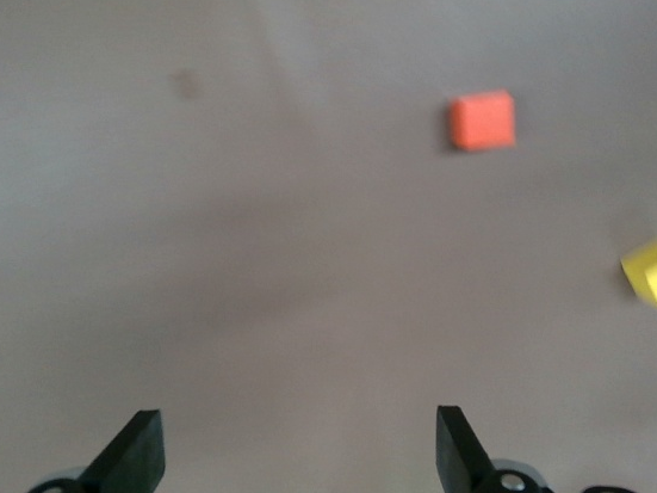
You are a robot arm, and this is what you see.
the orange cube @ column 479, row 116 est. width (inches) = 2.5
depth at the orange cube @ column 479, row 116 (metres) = 0.464
